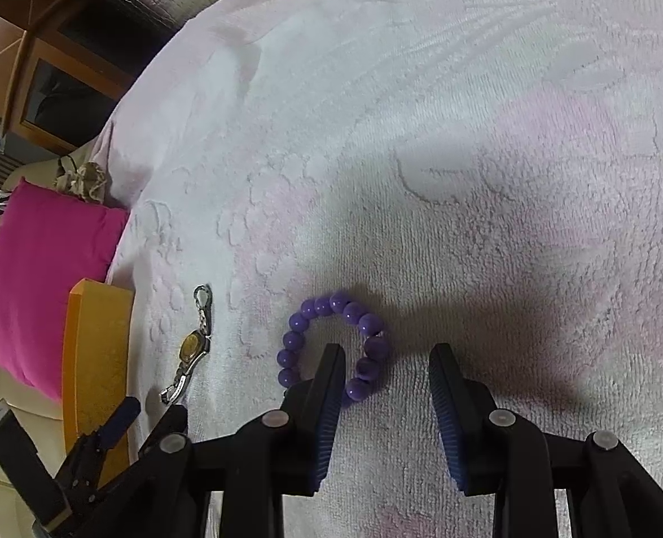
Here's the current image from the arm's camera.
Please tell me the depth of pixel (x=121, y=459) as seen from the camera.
28.1 centimeters
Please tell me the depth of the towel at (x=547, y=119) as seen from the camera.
10.7 centimeters
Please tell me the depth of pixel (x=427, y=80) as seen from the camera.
15.0 centimeters
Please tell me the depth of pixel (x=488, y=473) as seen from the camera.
5.8 centimeters
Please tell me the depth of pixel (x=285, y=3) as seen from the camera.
35.9 centimeters
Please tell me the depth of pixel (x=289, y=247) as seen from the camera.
18.5 centimeters
